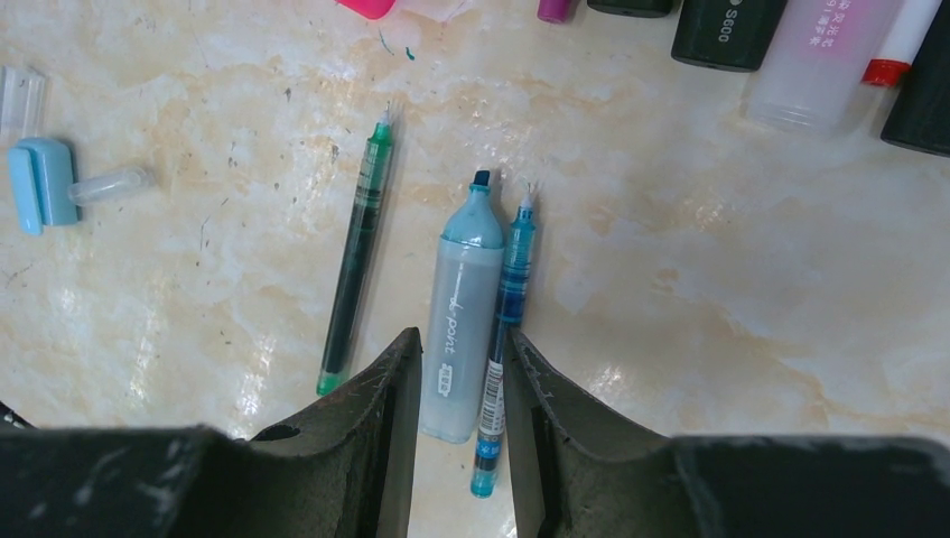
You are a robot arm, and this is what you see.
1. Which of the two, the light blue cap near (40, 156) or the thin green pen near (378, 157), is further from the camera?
light blue cap
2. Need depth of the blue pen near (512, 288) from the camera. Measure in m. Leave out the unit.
0.168
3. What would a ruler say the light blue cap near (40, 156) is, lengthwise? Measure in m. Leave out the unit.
0.040
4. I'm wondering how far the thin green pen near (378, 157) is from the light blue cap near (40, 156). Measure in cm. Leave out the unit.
17.2
